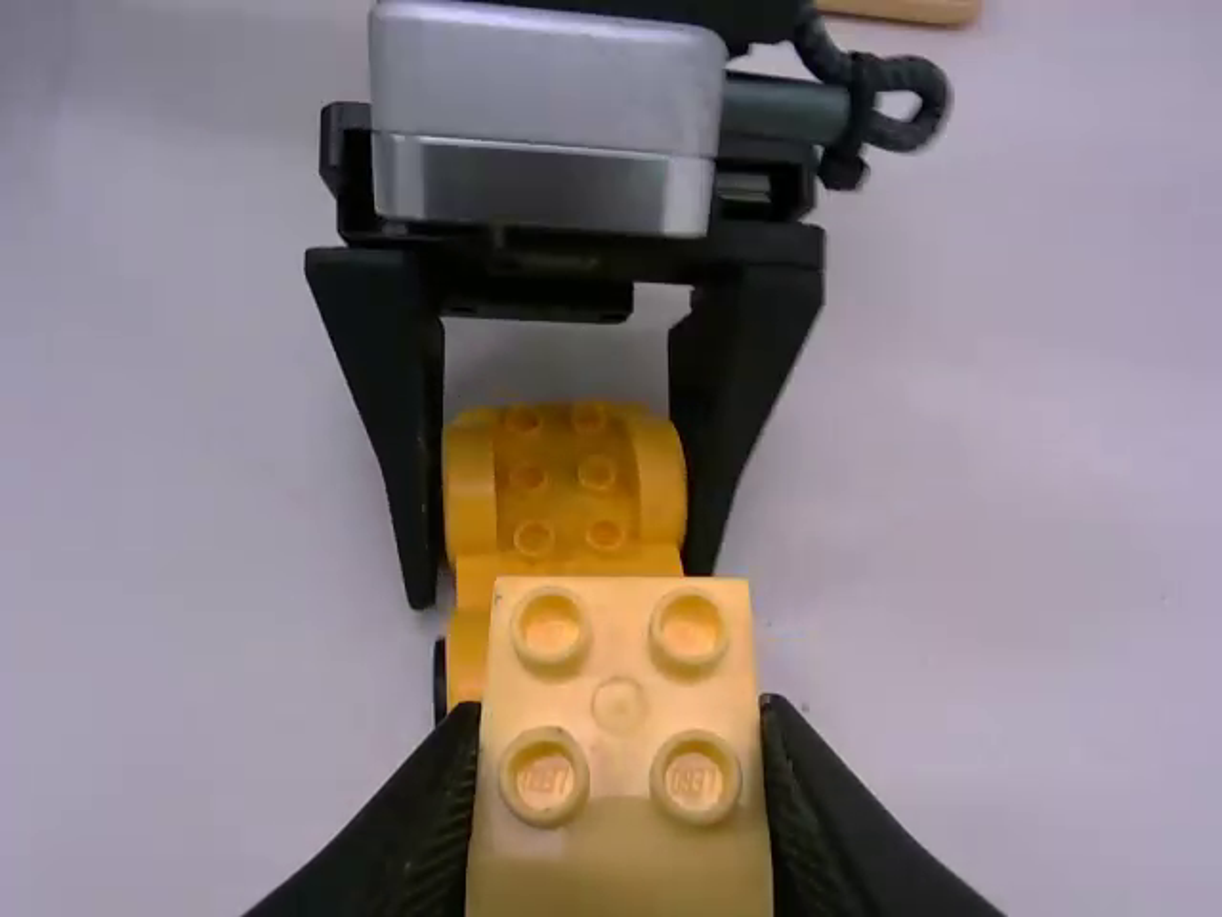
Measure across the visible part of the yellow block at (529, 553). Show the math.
Physical span: about 4.9 cm
Edges: (448, 555), (677, 551)
Span in the image = sqrt((677 - 448)^2 + (555 - 551)^2) = 229 px
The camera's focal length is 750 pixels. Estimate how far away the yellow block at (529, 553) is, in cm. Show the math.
Depth = focal length * physical span / span in the image = 750 * 4.9 / 229 = 16.0 cm
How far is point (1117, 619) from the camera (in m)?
0.203
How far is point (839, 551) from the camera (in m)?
0.205
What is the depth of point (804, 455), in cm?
22.3
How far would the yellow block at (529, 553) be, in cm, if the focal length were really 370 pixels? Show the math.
Depth = focal length * physical span / span in the image = 370 * 4.9 / 229 = 7.9 cm
